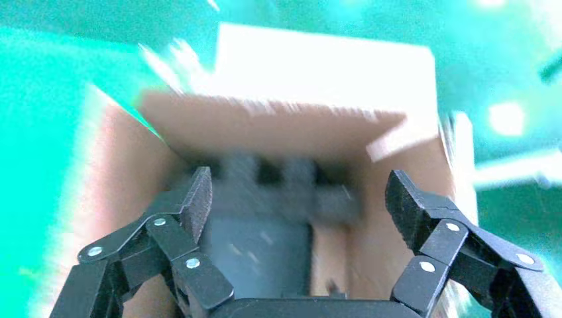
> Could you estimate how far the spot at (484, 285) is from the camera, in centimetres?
Around 9.5 cm
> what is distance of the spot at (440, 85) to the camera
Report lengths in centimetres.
Around 51.5 cm
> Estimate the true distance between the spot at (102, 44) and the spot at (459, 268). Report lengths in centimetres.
Around 60.7 cm
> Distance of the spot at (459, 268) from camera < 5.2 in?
Yes
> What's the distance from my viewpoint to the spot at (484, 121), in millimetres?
Around 508 mm
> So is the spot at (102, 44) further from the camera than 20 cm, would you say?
Yes
